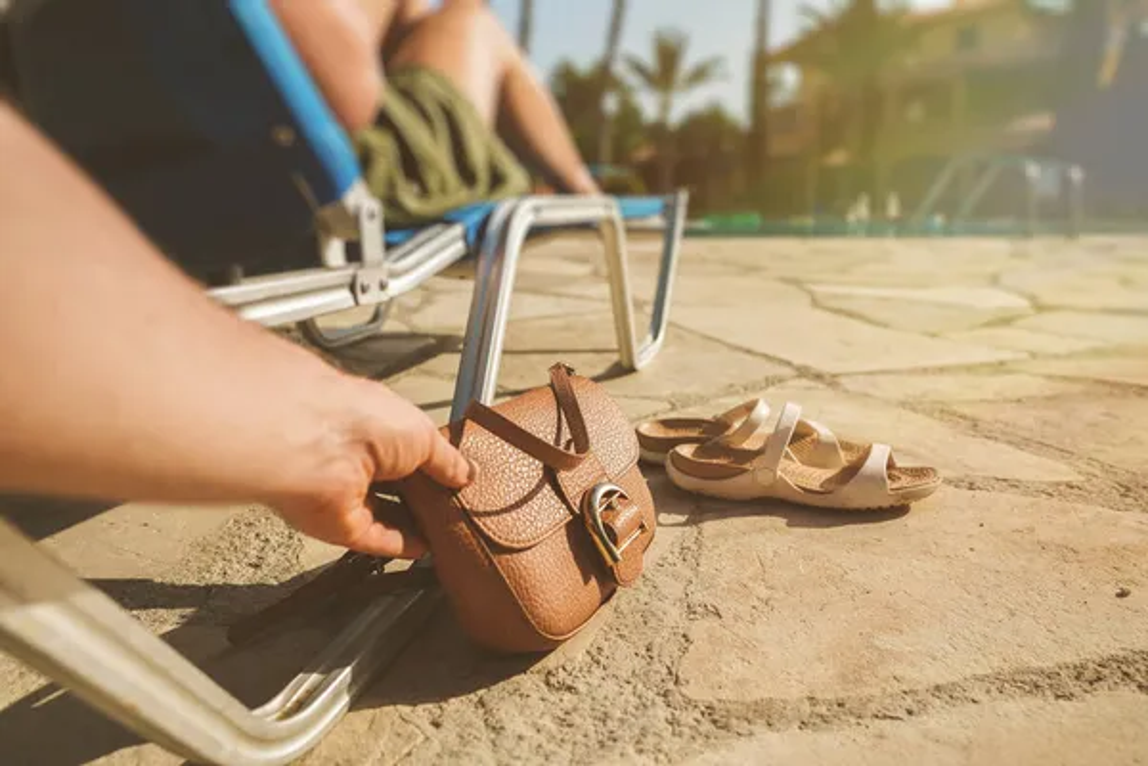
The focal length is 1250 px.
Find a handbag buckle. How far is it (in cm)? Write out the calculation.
Pixel: (596, 519)
Opposite edges: (597, 485), (617, 563)
Apparent span = √((617 - 597)² + (563 - 485)²) = 81 px
Physical span ≈ 5.4 cm
Depth = focal length × physical span / apparent span = 1250 × 5.4 / 81 = 83.3 cm
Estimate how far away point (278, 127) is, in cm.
86.2
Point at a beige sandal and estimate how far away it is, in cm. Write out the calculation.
Pixel: (793, 473)
Opposite edges: (666, 460), (940, 485)
Apparent span = √((940 - 666)² + (485 - 460)²) = 275 px
Physical span ≈ 23.3 cm
Depth = focal length × physical span / apparent span = 1250 × 23.3 / 275 = 105.9 cm
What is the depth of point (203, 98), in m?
0.845
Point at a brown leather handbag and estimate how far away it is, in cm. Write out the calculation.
Pixel: (536, 514)
Opposite edges: (494, 648), (586, 380)
Apparent span = √((586 - 494)² + (648 - 380)²) = 283 px
Physical span ≈ 18.6 cm
Depth = focal length × physical span / apparent span = 1250 × 18.6 / 283 = 82.2 cm
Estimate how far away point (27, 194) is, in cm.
54.8
